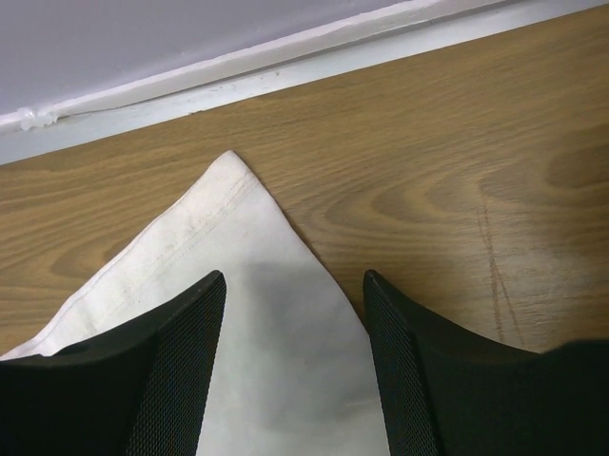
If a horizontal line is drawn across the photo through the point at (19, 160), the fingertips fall below it.
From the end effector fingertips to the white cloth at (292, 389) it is 4.9 centimetres.
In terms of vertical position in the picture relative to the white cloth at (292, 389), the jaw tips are further up.
